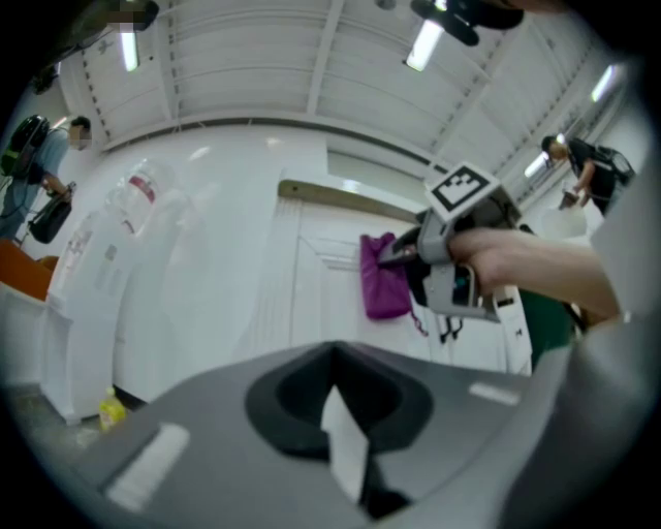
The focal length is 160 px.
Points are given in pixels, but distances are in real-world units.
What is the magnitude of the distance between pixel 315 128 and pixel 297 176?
78.97 inches

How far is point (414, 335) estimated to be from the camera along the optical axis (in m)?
0.237

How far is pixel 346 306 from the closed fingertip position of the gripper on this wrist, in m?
0.119

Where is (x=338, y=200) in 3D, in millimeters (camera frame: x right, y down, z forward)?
(11, -129, 301)

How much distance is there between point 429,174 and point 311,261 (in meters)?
2.642

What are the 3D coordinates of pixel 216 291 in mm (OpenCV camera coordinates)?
(-522, 121, 599)

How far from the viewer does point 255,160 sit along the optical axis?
42.10 inches

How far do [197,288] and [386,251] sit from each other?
2.599 feet

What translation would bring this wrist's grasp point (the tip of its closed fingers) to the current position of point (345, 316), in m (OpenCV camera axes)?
(0.011, 0.023, 0.111)

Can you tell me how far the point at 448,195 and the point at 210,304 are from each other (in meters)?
0.824

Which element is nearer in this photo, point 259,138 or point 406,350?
point 406,350

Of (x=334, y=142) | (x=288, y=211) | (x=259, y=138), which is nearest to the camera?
(x=288, y=211)

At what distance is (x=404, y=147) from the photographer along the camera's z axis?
1.714 metres

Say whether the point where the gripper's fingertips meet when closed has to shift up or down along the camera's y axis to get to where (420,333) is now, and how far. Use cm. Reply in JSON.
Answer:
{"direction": "down", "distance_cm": 6.8}

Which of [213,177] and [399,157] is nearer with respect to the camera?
[213,177]

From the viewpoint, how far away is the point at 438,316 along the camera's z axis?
263 millimetres

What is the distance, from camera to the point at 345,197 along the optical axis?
297mm

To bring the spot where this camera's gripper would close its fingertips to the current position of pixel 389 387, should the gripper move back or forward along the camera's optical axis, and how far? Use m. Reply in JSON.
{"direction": "back", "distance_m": 0.056}

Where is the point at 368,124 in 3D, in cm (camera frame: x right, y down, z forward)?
(46.7, -185.1, 161.1)

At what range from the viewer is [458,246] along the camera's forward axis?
0.123 metres

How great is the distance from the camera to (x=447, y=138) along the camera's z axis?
1.526 meters

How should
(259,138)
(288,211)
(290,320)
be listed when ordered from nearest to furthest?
(290,320) < (288,211) < (259,138)

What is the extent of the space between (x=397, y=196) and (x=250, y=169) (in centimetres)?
117.2

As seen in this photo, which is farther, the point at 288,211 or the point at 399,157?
the point at 399,157

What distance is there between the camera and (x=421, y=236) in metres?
0.145

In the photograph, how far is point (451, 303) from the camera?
0.122 metres

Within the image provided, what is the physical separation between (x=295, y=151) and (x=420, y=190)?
1.663 meters
